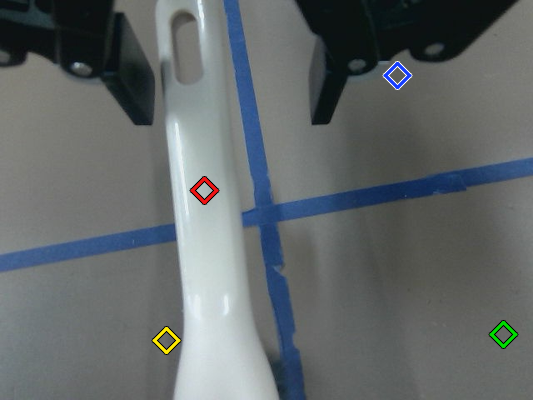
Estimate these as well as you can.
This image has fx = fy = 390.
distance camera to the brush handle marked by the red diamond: 139 millimeters
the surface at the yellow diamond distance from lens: 187 millimeters
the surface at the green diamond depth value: 172 millimeters
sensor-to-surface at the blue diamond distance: 228 millimeters
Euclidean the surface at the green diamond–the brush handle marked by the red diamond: 146 millimeters
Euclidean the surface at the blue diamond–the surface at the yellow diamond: 193 millimeters
